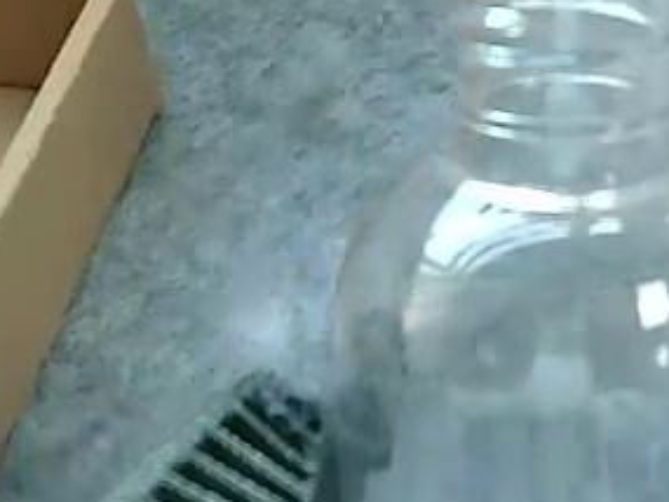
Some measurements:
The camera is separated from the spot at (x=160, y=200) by 25 cm.
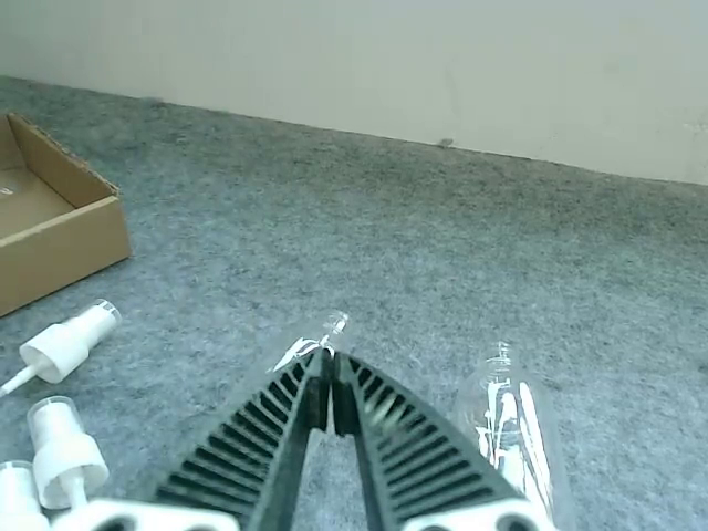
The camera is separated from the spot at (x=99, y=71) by 45 cm.
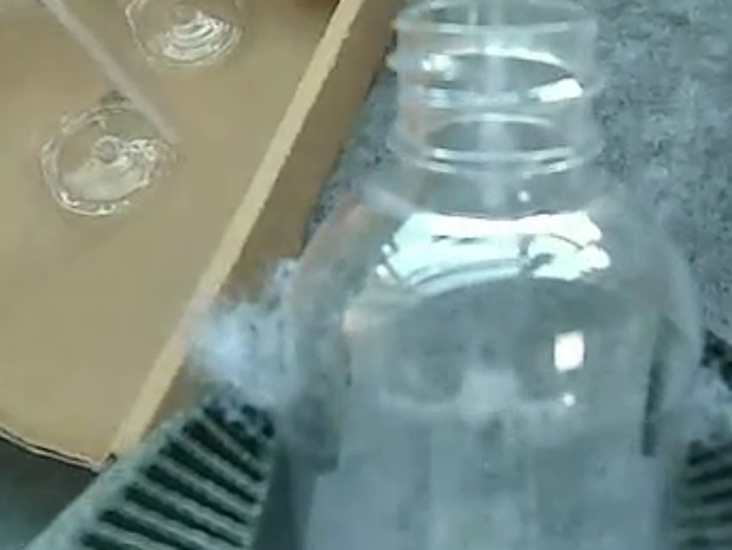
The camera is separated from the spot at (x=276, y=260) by 23 cm.
